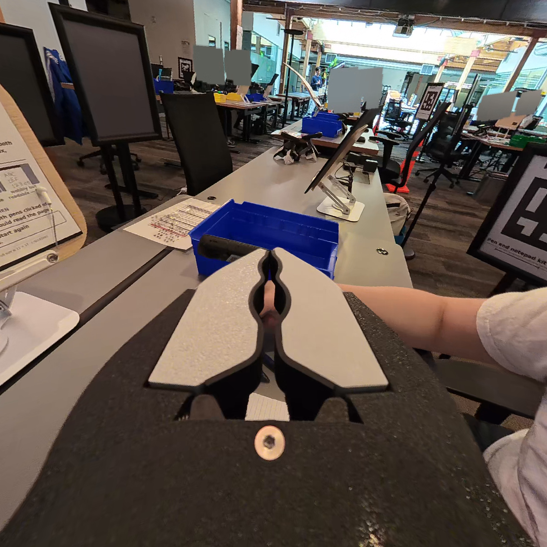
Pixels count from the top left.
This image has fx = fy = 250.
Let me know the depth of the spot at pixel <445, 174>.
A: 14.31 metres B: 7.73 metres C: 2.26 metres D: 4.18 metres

D

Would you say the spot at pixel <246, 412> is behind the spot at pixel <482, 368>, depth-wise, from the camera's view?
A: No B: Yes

A

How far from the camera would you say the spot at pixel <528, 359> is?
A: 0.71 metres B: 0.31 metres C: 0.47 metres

B

